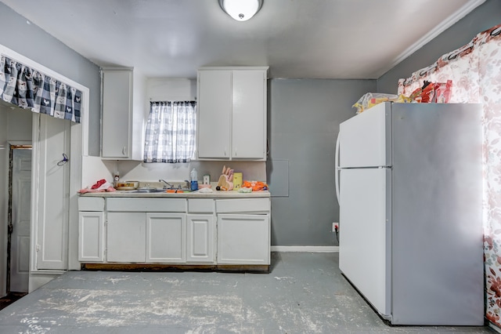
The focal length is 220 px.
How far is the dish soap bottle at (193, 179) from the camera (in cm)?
276.6
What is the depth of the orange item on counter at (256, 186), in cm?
269.1
